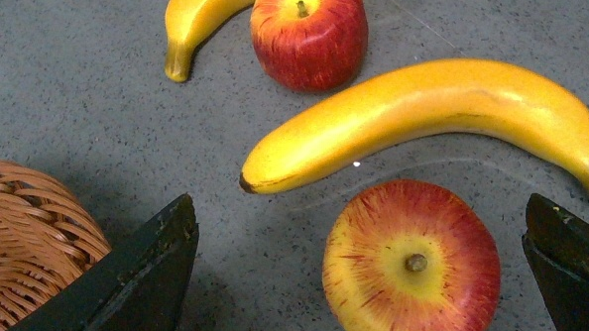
Q1. If the wrist camera were aimed at the apple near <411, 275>, which way should it pan to aim at the banana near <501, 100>, right or left?
1. right 2. left
A1. 1

Q2. If the gripper swept sideways toward the banana, which of its sides, right or left, would the gripper reach last, as seen from the camera?
1. right 2. left
A2. 1

Q3. Of two statements, 'the wicker basket near <52, 240> is left of the centre' and 'the wicker basket near <52, 240> is right of the centre', which is false, the first or the second?
1. the first 2. the second
A3. 2

Q4. With scissors working down from the picture's top, which of the banana or the apple do they reach first?
1. the banana 2. the apple
A4. 1

Q5. Placing a thin print of this photo face up on a lightbox and looking down, which side would the apple appear on: left or right?
1. right 2. left
A5. 1

